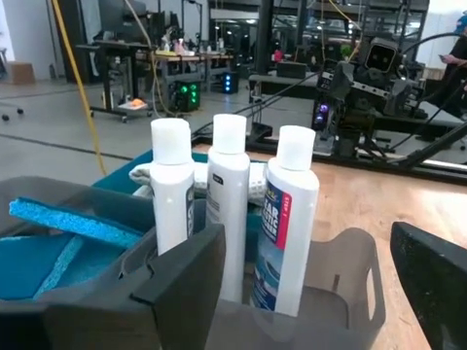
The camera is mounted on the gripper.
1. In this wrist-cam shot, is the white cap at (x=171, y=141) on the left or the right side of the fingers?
left
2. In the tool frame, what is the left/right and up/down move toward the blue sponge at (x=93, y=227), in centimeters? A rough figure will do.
17 left / 8 down
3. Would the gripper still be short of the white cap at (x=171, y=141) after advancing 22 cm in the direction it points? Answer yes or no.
no
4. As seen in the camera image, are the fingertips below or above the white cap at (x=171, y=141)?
below
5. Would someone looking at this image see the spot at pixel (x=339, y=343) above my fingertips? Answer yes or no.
no
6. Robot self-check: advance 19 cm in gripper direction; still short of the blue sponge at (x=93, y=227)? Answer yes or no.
no
